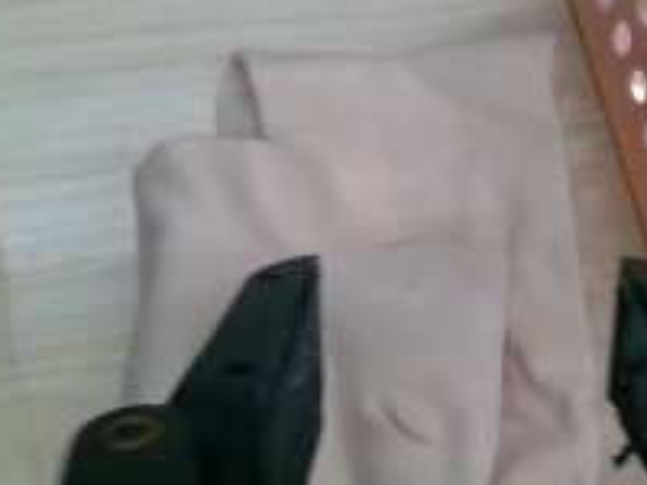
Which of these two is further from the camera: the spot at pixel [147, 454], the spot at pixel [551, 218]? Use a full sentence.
Of the spot at pixel [147, 454] and the spot at pixel [551, 218], the one with the larger depth is the spot at pixel [551, 218].
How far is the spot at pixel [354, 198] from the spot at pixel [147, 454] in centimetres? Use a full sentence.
The actual distance between the spot at pixel [354, 198] and the spot at pixel [147, 454] is close to 12.6 cm.
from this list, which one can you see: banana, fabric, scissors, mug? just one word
fabric
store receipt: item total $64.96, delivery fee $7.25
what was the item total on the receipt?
the item total was $64.96.
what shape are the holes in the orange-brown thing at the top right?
round or oval
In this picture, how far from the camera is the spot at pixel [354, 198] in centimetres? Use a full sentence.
The distance from the camera to the spot at pixel [354, 198] is 18.7 cm.
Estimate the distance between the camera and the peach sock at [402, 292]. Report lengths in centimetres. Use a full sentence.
The camera is separated from the peach sock at [402, 292] by 17.0 cm.
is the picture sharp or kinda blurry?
it's kinda blurry and soft, without much fine detail.
